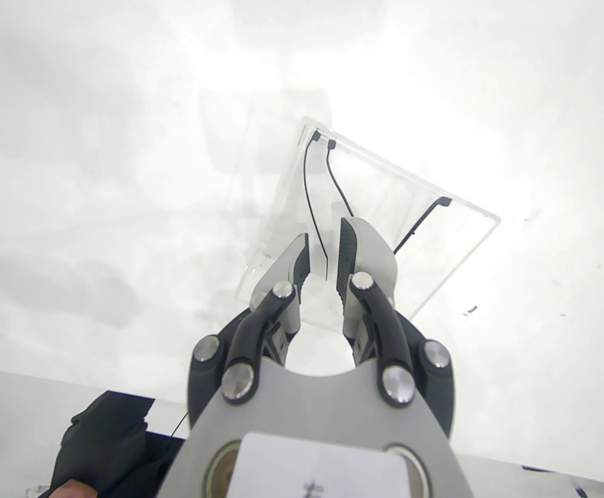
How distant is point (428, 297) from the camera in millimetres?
161

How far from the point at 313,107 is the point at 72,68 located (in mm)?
119

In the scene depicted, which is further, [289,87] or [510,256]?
[510,256]

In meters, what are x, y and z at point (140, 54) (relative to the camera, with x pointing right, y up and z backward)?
(-0.085, 0.084, -0.100)

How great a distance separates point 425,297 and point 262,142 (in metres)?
0.157

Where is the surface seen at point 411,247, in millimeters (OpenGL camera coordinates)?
(62, -10, -143)

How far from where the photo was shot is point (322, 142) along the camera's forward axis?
0.116m

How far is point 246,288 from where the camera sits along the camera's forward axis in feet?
0.516

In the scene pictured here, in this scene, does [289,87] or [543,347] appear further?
[543,347]

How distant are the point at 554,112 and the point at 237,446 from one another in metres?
0.191

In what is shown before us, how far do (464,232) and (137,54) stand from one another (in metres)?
0.205

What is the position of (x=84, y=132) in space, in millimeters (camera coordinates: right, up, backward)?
(-127, 54, -113)

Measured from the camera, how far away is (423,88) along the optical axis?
0.106m

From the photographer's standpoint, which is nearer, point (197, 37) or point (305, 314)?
point (197, 37)

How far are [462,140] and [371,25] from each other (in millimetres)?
72

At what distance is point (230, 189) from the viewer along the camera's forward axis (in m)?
0.126

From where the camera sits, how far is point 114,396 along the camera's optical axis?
0.591 meters

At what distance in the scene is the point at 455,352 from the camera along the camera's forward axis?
0.615ft

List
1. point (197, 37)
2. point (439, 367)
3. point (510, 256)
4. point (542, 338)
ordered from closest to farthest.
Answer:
point (439, 367) < point (197, 37) < point (510, 256) < point (542, 338)

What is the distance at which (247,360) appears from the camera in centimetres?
6.1

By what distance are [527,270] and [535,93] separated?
114mm

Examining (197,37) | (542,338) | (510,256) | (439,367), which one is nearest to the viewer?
(439,367)

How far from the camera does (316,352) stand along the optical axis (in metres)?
0.188
